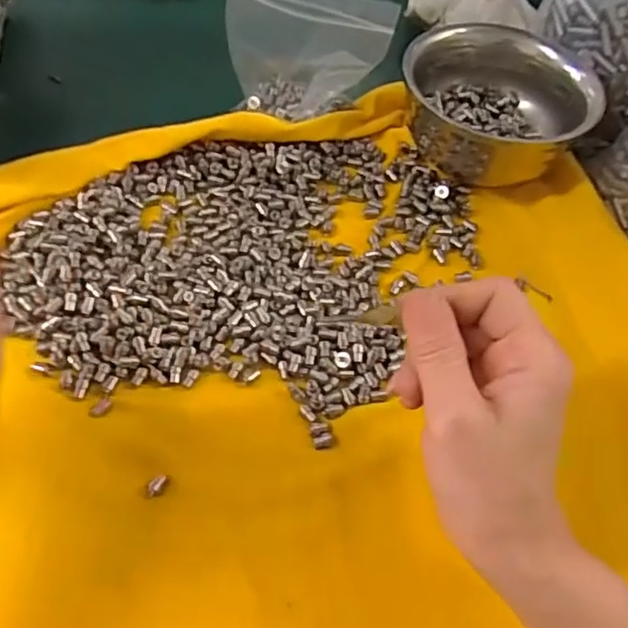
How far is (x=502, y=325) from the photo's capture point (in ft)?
0.75

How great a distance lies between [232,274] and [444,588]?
0.20 metres

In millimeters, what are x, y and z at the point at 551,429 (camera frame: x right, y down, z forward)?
(87, 42, 220)

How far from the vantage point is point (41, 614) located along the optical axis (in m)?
0.25

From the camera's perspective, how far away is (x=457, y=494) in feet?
0.71

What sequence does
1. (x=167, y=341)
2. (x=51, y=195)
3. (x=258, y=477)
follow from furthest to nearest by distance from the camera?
(x=51, y=195), (x=167, y=341), (x=258, y=477)

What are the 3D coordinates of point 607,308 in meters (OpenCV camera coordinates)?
(0.169, -0.003, 0.346)

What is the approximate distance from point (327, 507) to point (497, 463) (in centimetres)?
10.5

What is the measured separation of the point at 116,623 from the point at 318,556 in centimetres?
9.0

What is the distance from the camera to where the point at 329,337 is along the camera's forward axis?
0.33 meters

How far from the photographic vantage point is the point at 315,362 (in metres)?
0.33

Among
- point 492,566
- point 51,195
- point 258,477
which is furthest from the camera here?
point 51,195

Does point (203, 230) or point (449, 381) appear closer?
point (449, 381)

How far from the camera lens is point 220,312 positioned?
336 mm

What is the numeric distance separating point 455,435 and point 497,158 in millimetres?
232

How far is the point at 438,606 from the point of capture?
273mm

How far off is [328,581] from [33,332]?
0.20 metres

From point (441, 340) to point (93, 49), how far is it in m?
0.45

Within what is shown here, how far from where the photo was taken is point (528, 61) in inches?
15.06

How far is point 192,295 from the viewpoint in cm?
34.2

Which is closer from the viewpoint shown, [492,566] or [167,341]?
[492,566]

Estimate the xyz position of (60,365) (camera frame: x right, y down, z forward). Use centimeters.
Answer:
(-13.3, 2.7, 31.6)

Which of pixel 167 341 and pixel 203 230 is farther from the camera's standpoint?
pixel 203 230
